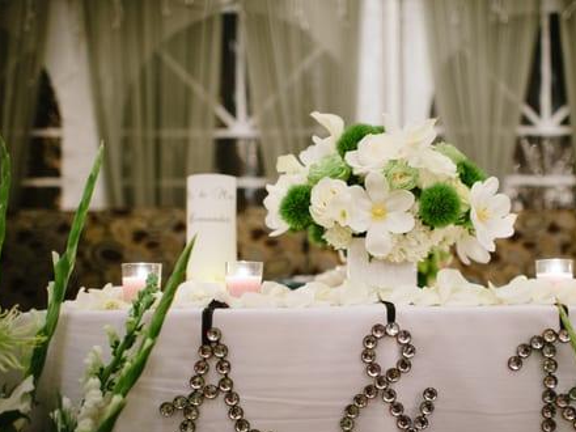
Q1. What distance is the white flower bouquet located at (388, 194) from the camera at, in cm? Return JSON.
A1. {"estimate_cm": 119.1}

Q2. depth of the green foliage sprig located at (64, 272)
Report lengths in cm. Return JSON.
A2. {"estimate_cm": 103.6}

Q3. From where this photo was taken, how far away is the white ceramic vase located at (377, 269), in cm? Return JSON.
A3. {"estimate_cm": 126.0}

Q4. Looking at this photo, what's the depth of the white tablecloth located at (333, 373), in cm? Return JSON.
A4. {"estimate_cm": 106.4}

Q5. What's the distance to pixel (355, 325) from the camera position, in cm? Return JSON.
A5. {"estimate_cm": 106.3}

